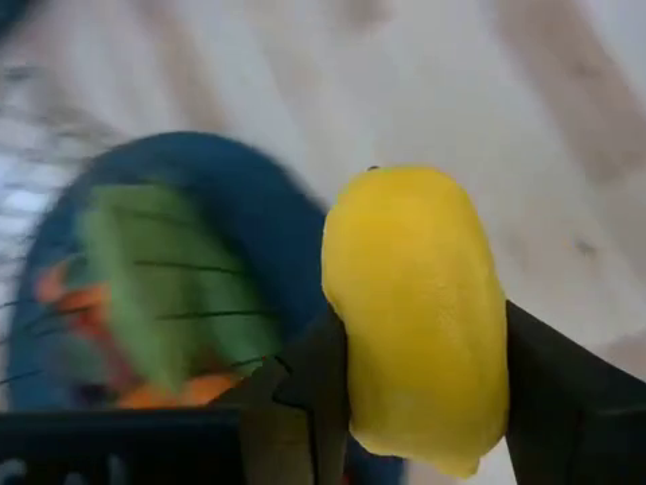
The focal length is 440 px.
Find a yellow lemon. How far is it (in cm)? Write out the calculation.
Pixel: (411, 280)
Edge pixels: (347, 338), (504, 306)
Size in the image = sqrt((504 - 347)^2 + (338 - 306)^2) = 160 px
Physical size: about 3.2 cm
Depth = focal length * physical size / size in the image = 440 * 3.2 / 160 = 8.8 cm
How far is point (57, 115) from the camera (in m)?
0.38
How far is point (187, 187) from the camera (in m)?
0.32
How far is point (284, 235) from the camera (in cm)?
29.0
